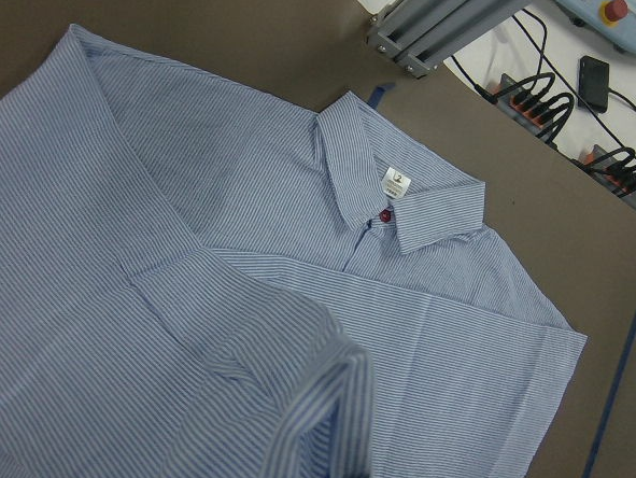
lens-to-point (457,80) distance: 50.1 cm
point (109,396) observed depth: 32.5 cm
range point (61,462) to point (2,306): 11.3 cm
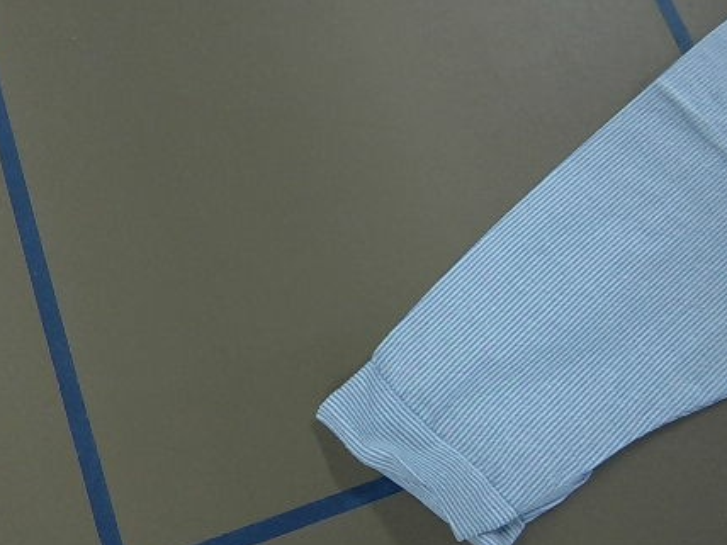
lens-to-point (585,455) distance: 40.6 cm
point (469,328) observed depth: 42.1 cm
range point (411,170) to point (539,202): 7.4 cm
